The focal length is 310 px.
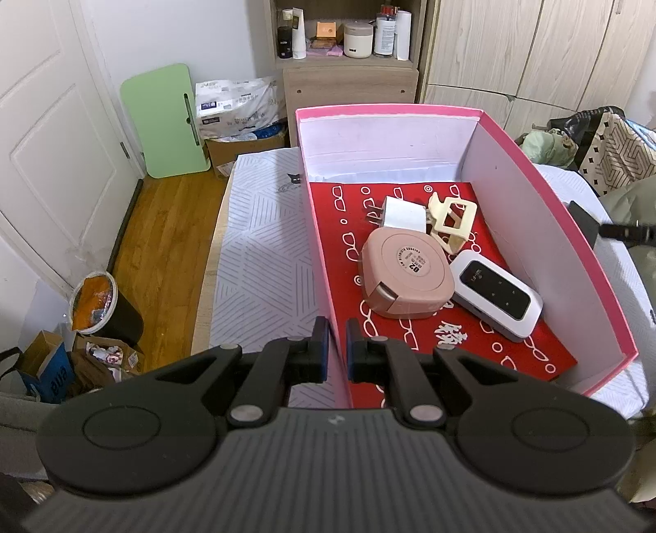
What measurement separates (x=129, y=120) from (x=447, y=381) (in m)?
1.658

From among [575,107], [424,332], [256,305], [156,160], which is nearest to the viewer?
[424,332]

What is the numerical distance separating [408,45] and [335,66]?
0.930 feet

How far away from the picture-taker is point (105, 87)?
3.219 ft

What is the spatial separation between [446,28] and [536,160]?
2.079 feet

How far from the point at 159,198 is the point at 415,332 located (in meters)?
1.468

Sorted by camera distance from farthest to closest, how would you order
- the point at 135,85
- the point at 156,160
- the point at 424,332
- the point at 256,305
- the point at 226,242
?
the point at 156,160
the point at 135,85
the point at 226,242
the point at 256,305
the point at 424,332

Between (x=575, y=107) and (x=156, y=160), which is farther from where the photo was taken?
(x=156, y=160)

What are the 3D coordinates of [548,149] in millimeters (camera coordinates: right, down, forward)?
(878, -444, 973)

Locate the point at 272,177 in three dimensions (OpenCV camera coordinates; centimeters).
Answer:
(-7.4, -10.3, 38.1)

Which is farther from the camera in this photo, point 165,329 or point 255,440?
point 165,329

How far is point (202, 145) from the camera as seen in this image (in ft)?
4.306

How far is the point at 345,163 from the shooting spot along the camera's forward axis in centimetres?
33.9

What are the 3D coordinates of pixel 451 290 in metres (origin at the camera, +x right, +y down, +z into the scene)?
(0.095, 0.025, 0.235)

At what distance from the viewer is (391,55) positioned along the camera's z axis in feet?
2.999

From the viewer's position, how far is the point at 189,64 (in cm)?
106.5

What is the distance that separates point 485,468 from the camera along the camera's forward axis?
4.2 centimetres

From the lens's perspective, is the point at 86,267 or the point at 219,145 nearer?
the point at 86,267

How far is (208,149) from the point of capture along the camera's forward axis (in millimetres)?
1238

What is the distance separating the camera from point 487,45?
2.524 feet

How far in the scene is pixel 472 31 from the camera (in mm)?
733

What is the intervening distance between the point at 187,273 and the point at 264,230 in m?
0.920

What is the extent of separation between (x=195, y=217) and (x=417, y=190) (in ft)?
3.796
